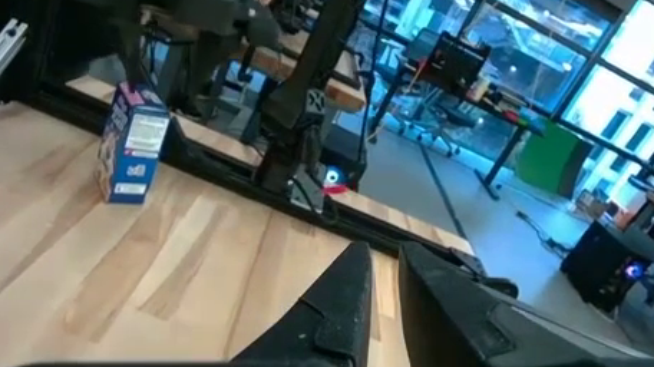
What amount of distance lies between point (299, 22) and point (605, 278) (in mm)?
2806

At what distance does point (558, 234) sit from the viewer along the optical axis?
13.596 ft

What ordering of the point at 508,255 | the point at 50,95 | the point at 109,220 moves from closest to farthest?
the point at 109,220 → the point at 50,95 → the point at 508,255

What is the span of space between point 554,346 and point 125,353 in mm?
391

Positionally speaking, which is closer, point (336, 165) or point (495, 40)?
point (336, 165)

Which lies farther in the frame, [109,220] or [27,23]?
[27,23]

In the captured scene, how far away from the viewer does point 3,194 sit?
48.7 centimetres

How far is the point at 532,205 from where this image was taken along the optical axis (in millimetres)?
4576

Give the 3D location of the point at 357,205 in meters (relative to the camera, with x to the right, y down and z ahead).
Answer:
(0.056, 0.039, 0.828)

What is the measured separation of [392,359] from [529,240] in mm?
3814

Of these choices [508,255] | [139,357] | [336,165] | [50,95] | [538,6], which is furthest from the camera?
[538,6]

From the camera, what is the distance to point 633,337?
9.916 ft

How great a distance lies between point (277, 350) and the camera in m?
0.06

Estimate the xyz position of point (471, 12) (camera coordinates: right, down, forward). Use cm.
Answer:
(134.1, -158.8, 425.8)

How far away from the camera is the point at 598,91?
173.34 inches

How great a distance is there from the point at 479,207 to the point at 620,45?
2.06m

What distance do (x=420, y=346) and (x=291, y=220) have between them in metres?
0.62

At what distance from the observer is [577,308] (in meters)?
3.07

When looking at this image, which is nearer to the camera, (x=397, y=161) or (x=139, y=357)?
(x=139, y=357)

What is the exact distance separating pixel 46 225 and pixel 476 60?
13.667 ft

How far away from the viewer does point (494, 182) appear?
479.5 cm

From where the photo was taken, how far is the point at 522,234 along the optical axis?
3.99m

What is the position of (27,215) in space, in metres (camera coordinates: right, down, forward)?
(-0.295, 0.032, 0.474)
